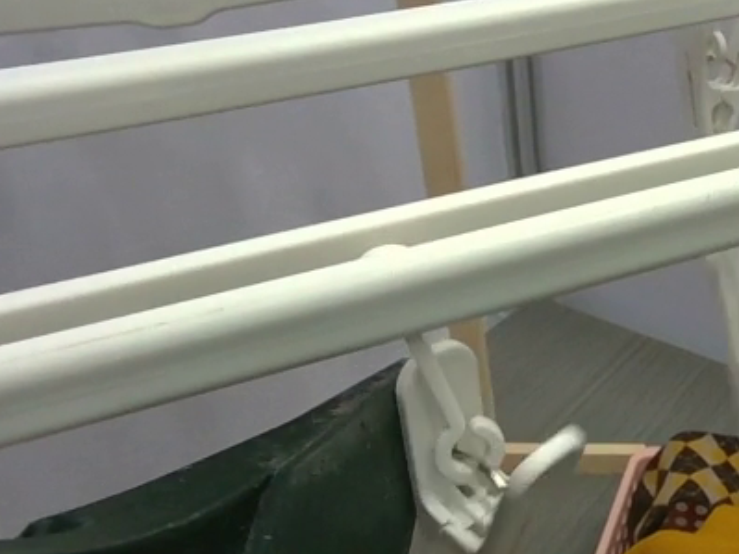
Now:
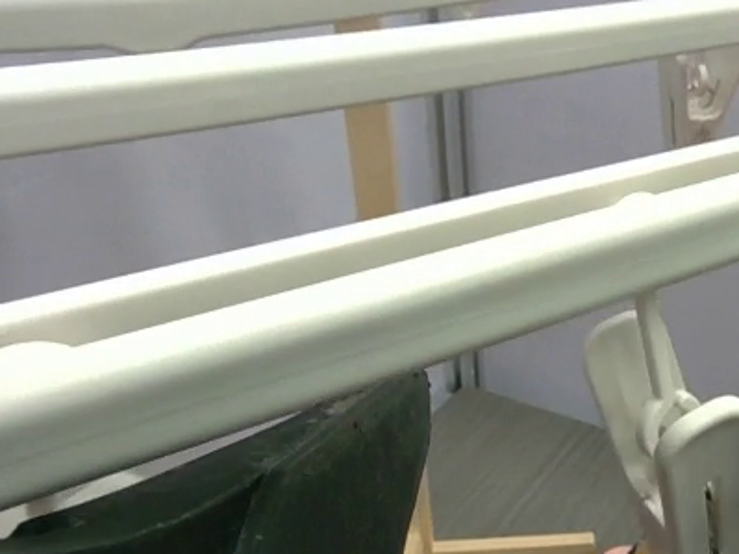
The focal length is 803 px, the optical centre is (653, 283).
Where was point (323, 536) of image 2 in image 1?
on the gripper
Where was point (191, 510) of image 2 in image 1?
on the gripper
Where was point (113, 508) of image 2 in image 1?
on the gripper
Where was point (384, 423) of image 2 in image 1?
on the gripper
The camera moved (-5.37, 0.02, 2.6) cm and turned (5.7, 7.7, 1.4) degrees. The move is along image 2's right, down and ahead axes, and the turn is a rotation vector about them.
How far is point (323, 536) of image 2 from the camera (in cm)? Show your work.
In image 1: it moves with the camera, so can't triangulate
Depth ≈ 10.1 cm
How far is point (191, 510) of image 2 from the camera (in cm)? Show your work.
In image 1: it moves with the camera, so can't triangulate
Depth ≈ 7.7 cm
